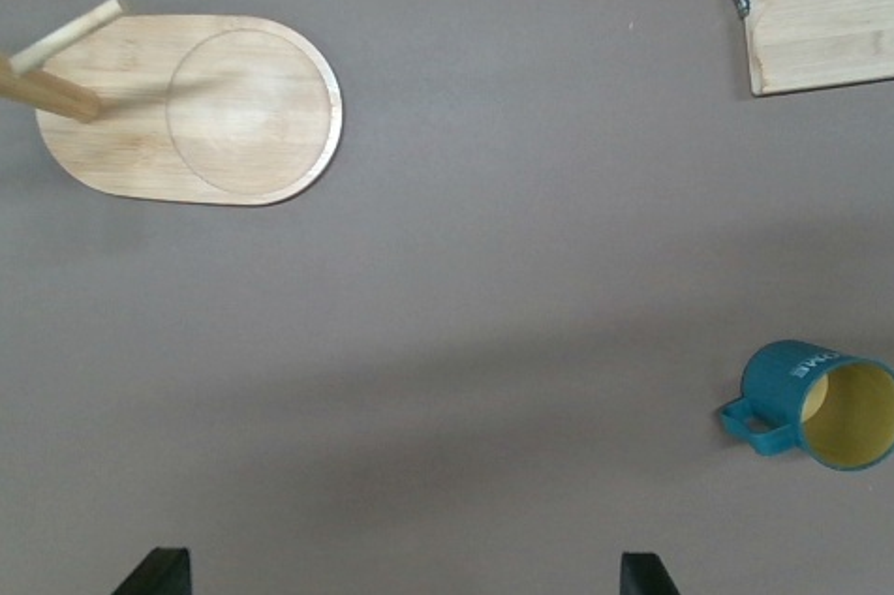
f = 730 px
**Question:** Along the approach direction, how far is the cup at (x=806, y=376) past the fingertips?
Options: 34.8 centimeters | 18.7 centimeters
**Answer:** 34.8 centimeters

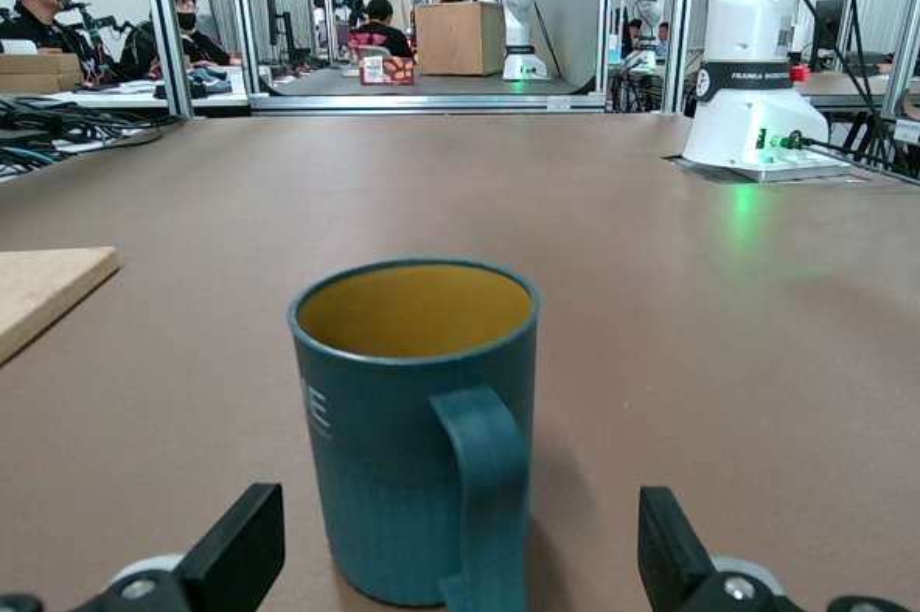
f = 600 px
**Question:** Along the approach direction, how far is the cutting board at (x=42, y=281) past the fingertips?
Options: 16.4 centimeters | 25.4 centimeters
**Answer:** 25.4 centimeters

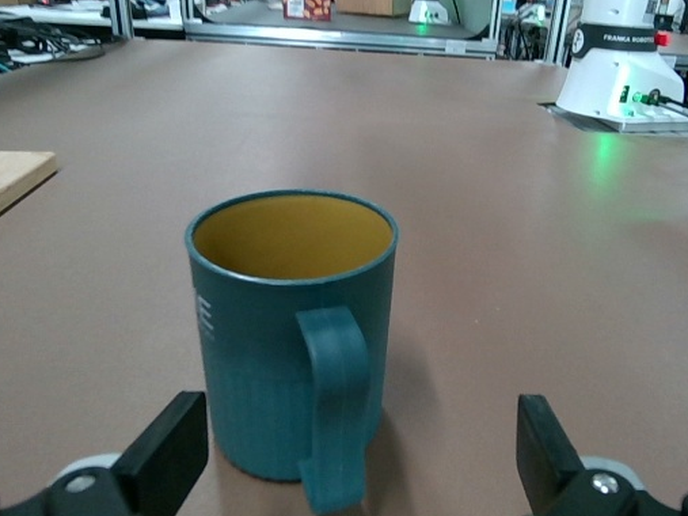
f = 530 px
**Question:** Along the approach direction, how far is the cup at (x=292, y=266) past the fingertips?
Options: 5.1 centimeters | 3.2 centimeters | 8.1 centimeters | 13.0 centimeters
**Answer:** 8.1 centimeters

